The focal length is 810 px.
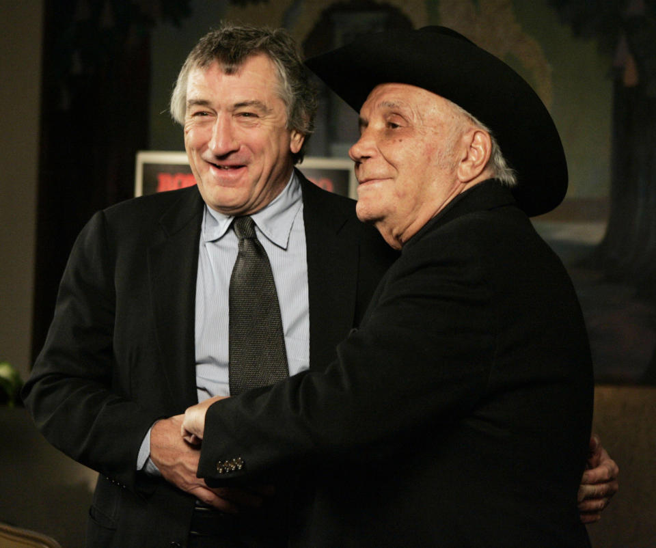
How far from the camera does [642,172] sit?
212 inches

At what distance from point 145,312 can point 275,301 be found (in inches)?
11.3

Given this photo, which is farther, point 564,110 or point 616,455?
point 564,110

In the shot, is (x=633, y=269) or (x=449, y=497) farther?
(x=633, y=269)

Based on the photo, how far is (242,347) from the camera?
1777 millimetres

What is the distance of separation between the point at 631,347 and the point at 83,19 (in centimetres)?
437

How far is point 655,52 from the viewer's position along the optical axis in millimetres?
5402

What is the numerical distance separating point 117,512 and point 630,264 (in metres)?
4.36

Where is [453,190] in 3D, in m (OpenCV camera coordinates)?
(0.23, -0.15, 1.49)

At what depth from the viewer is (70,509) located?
262 cm

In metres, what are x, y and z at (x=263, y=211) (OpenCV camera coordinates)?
(-0.16, -0.15, 1.96)

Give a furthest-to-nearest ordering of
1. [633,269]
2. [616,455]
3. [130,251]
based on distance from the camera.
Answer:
[633,269] > [616,455] > [130,251]

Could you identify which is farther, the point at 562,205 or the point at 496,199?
the point at 562,205

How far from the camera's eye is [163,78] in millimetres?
5707

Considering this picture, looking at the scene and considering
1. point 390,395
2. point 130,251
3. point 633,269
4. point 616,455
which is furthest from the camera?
point 633,269

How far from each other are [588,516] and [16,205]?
4.62 m

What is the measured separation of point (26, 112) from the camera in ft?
17.9

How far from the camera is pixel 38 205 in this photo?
17.9 feet

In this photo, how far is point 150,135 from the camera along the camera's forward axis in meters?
5.66

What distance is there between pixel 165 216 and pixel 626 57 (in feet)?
14.5

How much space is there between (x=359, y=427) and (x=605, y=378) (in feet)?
14.6

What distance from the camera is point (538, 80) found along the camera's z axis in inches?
215

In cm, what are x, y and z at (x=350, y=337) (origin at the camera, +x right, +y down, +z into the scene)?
(4, 10, 129)
